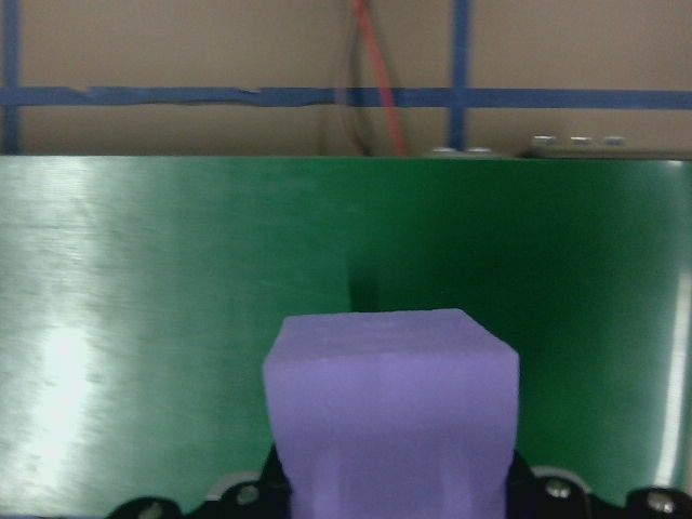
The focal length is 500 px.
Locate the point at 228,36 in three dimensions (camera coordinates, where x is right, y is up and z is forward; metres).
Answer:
(-0.062, 0.114, 0.255)

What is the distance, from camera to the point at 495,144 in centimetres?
26.0

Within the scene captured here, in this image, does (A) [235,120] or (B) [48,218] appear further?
(A) [235,120]

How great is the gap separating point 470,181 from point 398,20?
11.1 centimetres

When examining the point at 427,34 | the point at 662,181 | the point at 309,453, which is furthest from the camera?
the point at 427,34

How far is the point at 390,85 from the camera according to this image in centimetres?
25.7

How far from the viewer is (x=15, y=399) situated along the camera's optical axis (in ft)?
0.663

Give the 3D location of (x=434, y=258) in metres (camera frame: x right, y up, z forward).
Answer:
(0.033, 0.000, 0.198)

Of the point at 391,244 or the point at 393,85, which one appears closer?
the point at 391,244

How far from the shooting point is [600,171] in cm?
19.6

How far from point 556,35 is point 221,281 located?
20.7 cm

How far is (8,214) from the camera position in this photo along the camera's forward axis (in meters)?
0.197

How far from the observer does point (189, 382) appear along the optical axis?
202mm

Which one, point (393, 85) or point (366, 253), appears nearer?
point (366, 253)

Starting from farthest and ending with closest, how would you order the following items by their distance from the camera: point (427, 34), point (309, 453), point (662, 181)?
point (427, 34) → point (662, 181) → point (309, 453)

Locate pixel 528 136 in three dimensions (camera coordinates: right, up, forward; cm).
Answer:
(9.2, 6.3, 25.9)

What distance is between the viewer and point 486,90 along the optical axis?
257 mm

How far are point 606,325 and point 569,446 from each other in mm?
51

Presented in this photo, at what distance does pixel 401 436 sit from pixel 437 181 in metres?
0.108

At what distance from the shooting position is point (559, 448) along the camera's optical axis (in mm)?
203

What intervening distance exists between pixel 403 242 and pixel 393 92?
0.330 ft

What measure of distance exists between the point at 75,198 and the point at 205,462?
11.8 cm

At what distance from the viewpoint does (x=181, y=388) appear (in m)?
0.202
